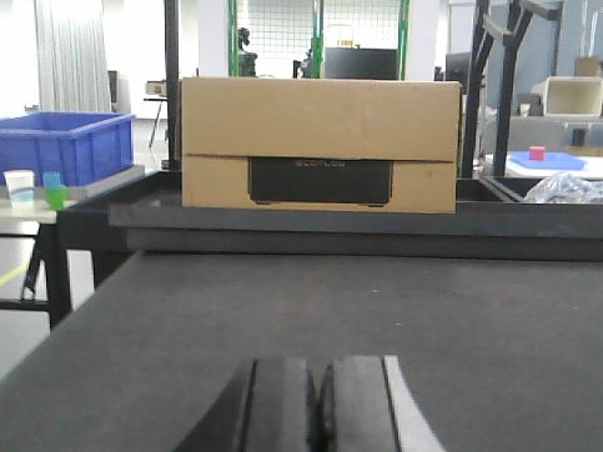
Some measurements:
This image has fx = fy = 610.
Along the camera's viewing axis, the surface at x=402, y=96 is 1.00 m out.
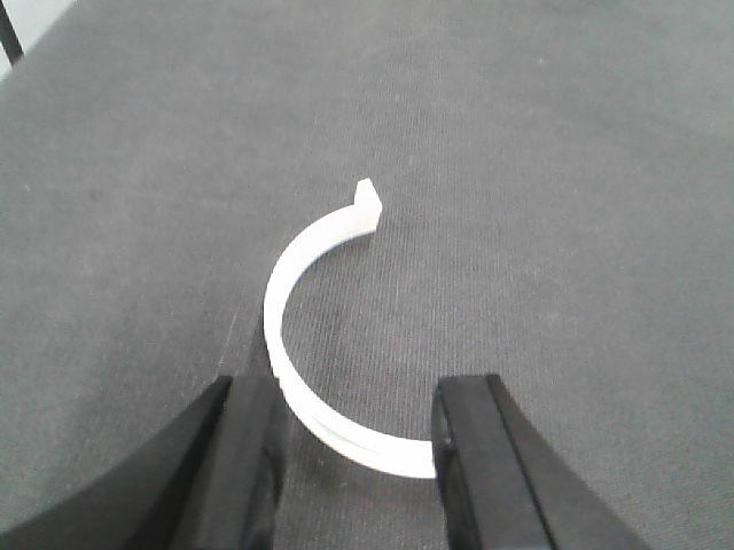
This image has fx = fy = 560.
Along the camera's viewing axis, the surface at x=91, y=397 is 0.28 m out.
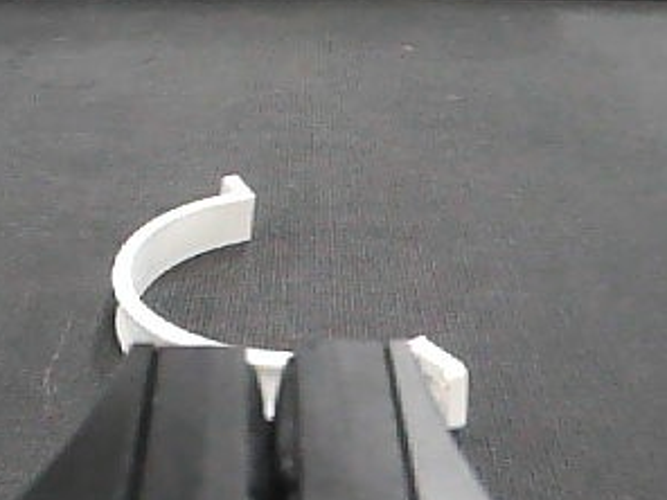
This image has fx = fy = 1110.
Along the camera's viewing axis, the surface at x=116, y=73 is 0.77 m out.
